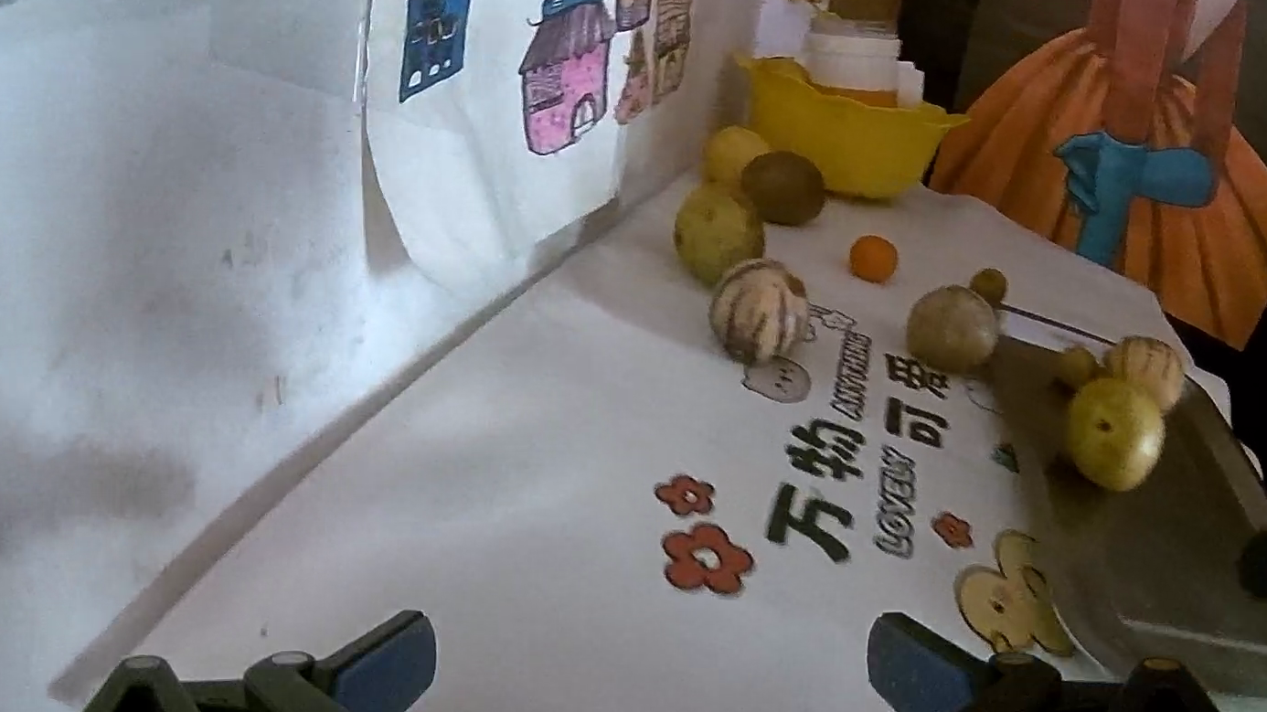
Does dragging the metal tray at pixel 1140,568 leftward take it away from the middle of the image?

no

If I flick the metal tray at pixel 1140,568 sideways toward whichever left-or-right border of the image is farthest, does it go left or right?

left

